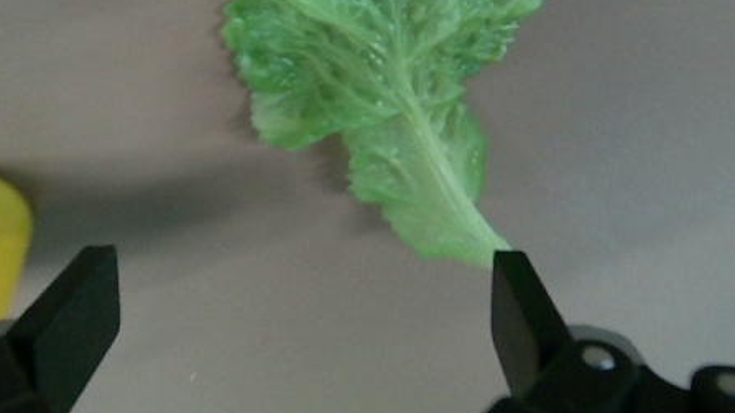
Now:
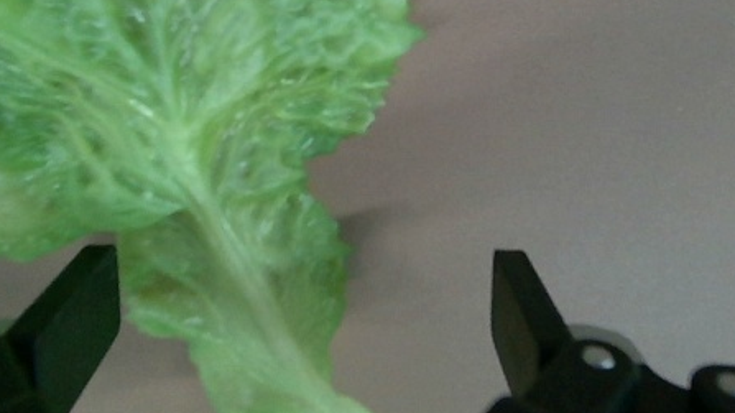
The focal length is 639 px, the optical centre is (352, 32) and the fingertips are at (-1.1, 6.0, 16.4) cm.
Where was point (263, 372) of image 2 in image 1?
[445, 219]
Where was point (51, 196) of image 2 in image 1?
[302, 108]
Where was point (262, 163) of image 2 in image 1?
[442, 82]
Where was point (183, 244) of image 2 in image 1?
[394, 136]
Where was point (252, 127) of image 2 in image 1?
[429, 58]
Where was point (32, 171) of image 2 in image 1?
[284, 92]
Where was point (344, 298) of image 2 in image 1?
[484, 173]
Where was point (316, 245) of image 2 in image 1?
[469, 137]
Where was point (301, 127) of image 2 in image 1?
[457, 58]
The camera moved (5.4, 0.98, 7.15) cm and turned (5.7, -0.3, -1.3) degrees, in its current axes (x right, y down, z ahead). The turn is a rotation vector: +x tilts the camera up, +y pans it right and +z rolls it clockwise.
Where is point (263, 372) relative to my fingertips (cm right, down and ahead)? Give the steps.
In image 1: (445, 219)
Lens distortion: small
Without the rotation = (445, 219) rotated by (-5.7, 0.3, 1.3) degrees = (447, 293)
Parallax in x = 447 - 263 = 184 px
Pixels from centre = 447 - 352 = 95 px
Depth = (focal length * move right - pixels from centre * move ahead) / parallax = (639 * 5.4 - 95 * 7.15) / 184 = (3450.6 - 679.25) / 184 = 2771.35 / 184 = 15.1 cm
Right of the camera = (x - centre x) * depth / focal length = (263 - 352) * 15.1 / 639 = -2.1 cm
Down from the camera = (y - centre y) * depth / focal length = (372 - 32) * 15.1 / 639 = 8.0 cm
Offset = (right, down, depth) - fingertips = (-2.1, 8.0, 15.1) - (-1.1, 6.0, 16.4) = (-1.0, 2.0, -1.3) cm
Would closing now pinch that exact spot? no
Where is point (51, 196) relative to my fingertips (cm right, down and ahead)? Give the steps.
In image 1: (302, 108)
Lens distortion: small
Without the rotation = (302, 108) rotated by (-5.7, 0.3, 1.3) degrees = (302, 172)
Parallax in x = 302 - 51 = 251 px
Pixels from centre = 302 - 352 = -50 px
Depth = (focal length * move right - pixels from centre * move ahead) / parallax = (639 * 5.4 - (-50) * 7.15) / 251 = (3450.6 - (-357.5)) / 251 = 3808.1 / 251 = 15.2 cm
Right of the camera = (x - centre x) * depth / focal length = (51 - 352) * 15.2 / 639 = -7.2 cm
Down from the camera = (y - centre y) * depth / focal length = (196 - 32) * 15.2 / 639 = 3.9 cm
Offset = (right, down, depth) - fingertips = (-7.2, 3.9, 15.2) - (-1.1, 6.0, 16.4) = (-6.1, -2.1, -1.2) cm
Would closing now pinch that exact spot? no
